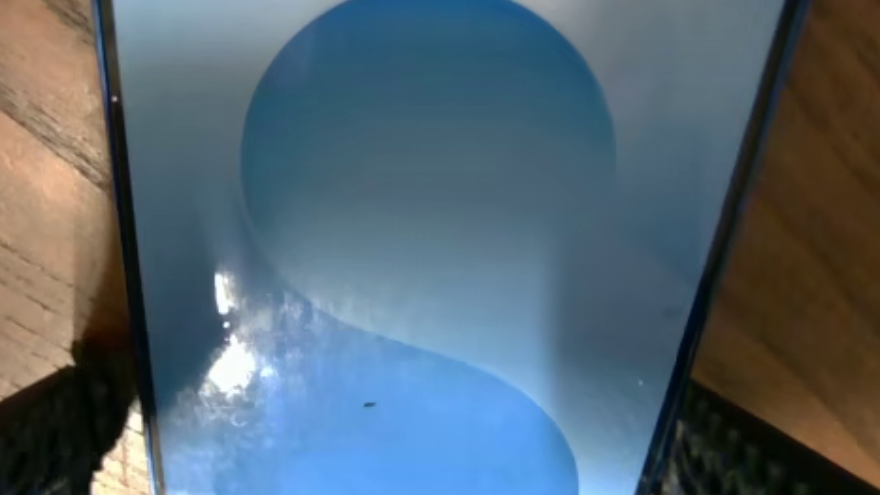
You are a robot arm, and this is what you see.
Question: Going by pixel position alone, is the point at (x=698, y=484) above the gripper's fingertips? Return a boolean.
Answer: False

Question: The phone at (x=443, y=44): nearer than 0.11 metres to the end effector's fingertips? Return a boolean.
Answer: True

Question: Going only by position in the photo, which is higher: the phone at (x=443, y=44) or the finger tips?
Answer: The phone at (x=443, y=44)

